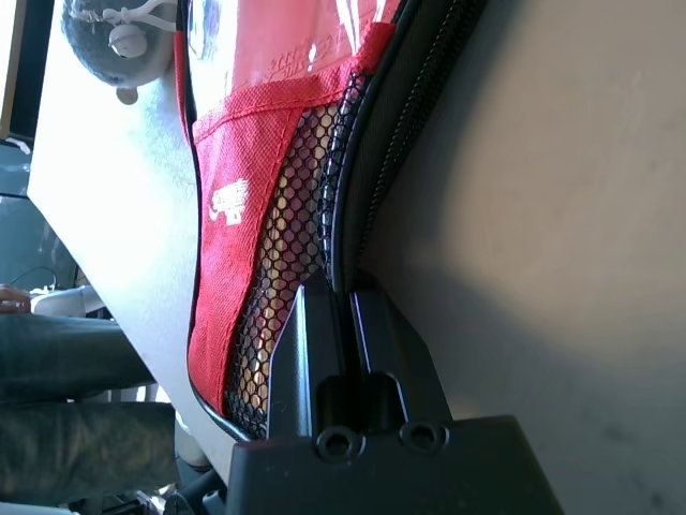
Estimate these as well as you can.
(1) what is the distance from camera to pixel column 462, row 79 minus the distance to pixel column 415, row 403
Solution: 53 mm.
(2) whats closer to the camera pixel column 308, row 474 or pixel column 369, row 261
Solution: Pixel column 308, row 474.
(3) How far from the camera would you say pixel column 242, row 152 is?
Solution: 145 mm.
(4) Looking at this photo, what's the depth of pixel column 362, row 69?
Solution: 111 mm.
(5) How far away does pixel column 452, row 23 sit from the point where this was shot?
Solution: 119 mm.
